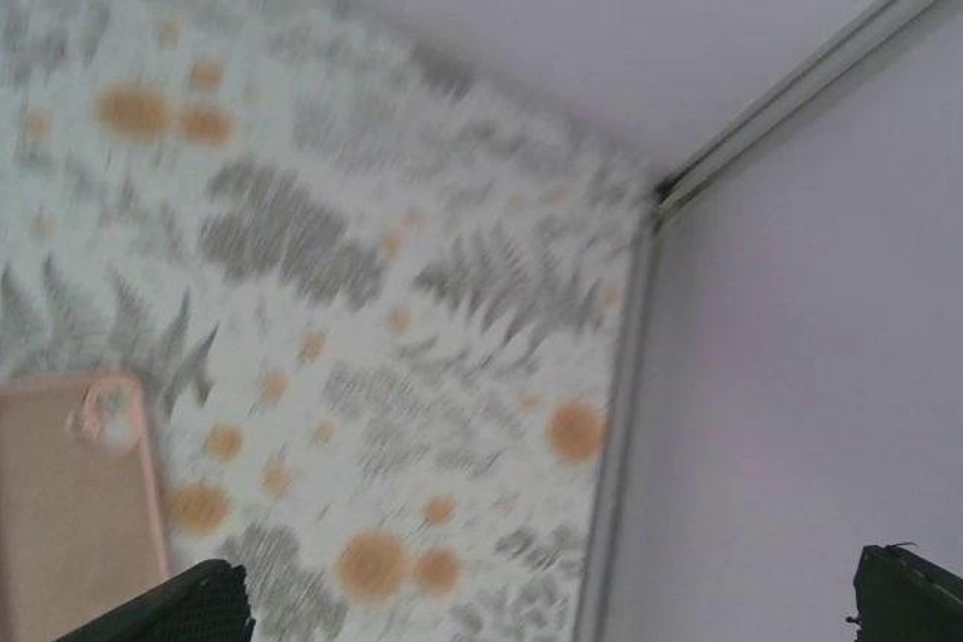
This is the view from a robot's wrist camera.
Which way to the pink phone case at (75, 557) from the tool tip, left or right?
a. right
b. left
b. left
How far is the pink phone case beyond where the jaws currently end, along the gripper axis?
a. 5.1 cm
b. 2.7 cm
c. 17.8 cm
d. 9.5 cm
c. 17.8 cm
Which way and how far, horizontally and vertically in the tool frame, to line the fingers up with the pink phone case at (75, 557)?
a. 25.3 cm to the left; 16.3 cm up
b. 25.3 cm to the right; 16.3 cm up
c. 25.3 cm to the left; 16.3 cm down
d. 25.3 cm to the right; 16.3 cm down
c. 25.3 cm to the left; 16.3 cm down
